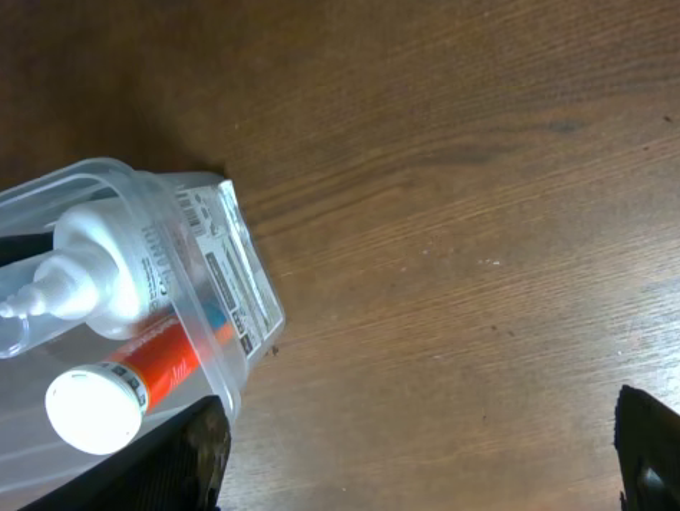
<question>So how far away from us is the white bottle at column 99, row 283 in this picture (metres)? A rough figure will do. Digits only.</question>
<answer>0.19</answer>
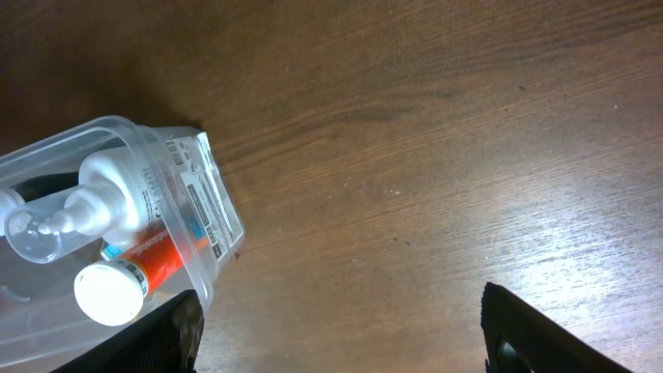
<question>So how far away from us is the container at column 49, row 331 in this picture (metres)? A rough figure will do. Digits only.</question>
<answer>0.37</answer>
